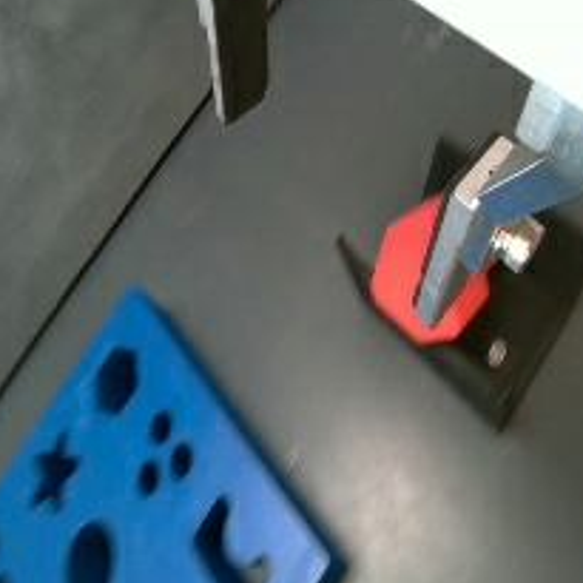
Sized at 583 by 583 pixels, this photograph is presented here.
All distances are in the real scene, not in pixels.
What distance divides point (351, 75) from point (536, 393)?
0.264 meters

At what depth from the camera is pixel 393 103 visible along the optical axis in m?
0.392

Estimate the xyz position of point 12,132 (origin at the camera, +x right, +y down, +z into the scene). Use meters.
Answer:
(-0.270, -0.116, 0.428)

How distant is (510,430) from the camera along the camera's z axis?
0.284 m

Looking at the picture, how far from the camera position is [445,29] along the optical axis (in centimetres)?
39.6

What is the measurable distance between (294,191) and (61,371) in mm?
264

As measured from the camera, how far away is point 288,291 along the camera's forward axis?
0.374 meters

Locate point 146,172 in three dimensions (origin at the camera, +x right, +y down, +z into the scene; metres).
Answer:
(-0.152, -0.094, 0.467)

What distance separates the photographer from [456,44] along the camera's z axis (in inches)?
15.23

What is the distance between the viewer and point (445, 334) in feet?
0.792

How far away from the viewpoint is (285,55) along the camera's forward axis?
1.502 ft

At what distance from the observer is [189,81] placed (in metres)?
0.465

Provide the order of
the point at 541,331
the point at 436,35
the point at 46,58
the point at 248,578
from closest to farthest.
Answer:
the point at 541,331, the point at 248,578, the point at 436,35, the point at 46,58

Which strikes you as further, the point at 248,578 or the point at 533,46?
the point at 248,578

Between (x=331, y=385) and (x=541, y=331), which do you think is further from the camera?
(x=331, y=385)

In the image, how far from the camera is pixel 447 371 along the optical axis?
0.274 metres

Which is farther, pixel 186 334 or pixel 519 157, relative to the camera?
pixel 186 334

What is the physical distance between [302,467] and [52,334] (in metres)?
0.294

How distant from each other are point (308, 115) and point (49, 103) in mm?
254

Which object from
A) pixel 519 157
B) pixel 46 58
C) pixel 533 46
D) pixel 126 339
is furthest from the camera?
pixel 46 58

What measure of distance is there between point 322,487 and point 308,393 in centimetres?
5.2

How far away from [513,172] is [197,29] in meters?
0.435

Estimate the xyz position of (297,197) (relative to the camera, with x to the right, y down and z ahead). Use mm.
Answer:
(5, -63, 399)
